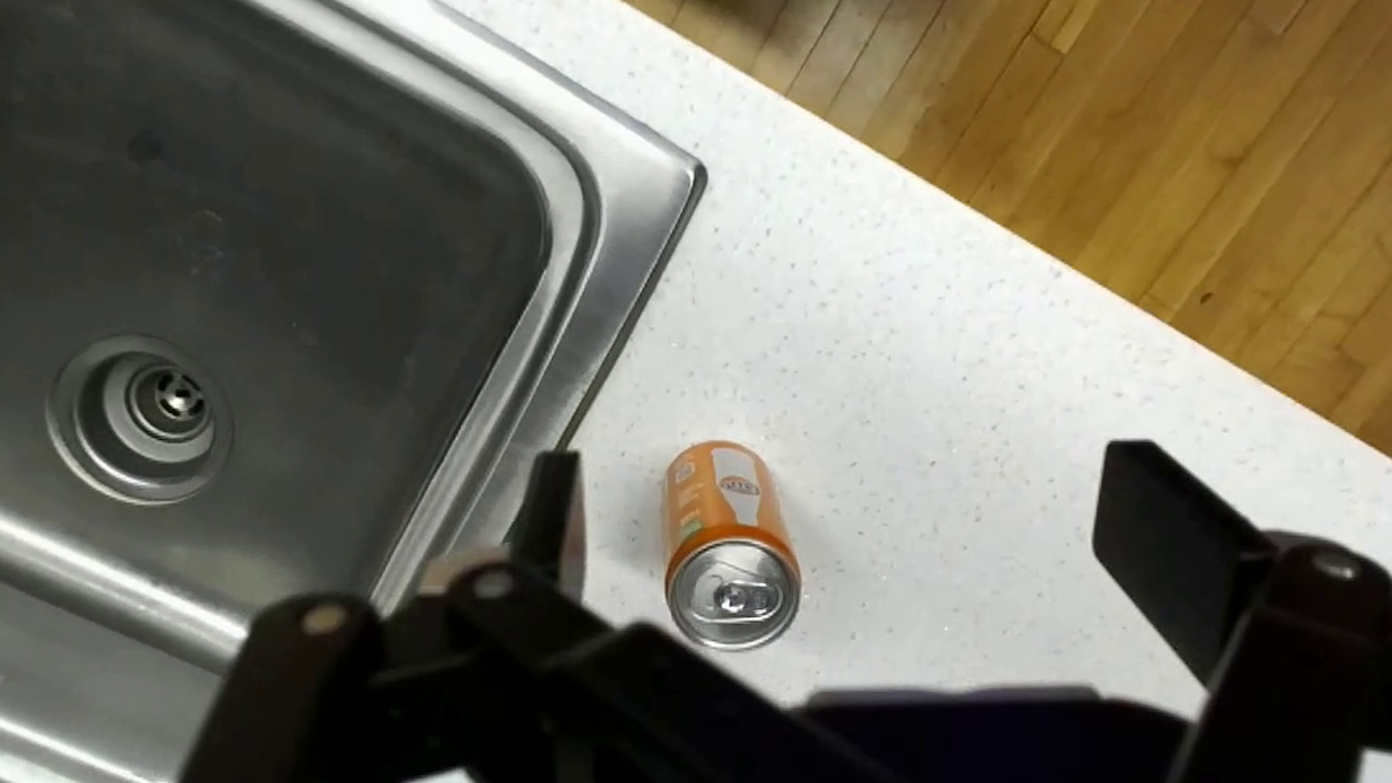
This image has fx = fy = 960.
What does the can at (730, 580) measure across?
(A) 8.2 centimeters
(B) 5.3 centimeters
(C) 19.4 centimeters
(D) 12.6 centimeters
(B)
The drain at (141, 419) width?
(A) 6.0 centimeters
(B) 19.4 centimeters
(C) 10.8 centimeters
(C)
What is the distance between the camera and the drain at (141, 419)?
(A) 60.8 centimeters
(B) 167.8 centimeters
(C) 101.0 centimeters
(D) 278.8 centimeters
(A)
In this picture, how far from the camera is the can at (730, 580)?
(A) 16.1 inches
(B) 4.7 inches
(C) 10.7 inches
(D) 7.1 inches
(A)
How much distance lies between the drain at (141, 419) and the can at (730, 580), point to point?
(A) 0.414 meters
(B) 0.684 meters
(A)
